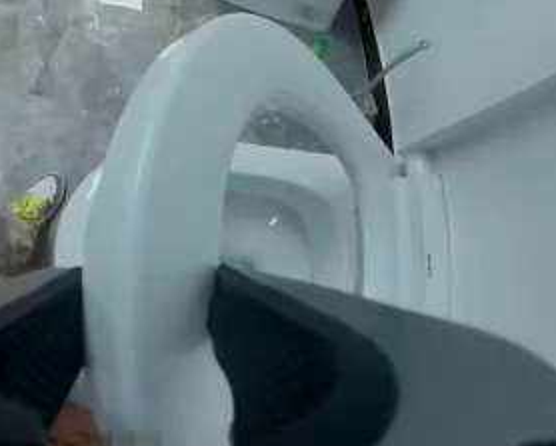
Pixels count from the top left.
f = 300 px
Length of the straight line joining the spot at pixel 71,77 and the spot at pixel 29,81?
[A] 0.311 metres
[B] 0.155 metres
B
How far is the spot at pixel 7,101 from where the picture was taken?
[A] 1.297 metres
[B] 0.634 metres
B
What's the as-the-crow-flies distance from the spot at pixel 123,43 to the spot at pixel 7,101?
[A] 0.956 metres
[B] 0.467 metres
B
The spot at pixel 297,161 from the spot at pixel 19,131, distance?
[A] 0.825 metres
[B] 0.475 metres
A
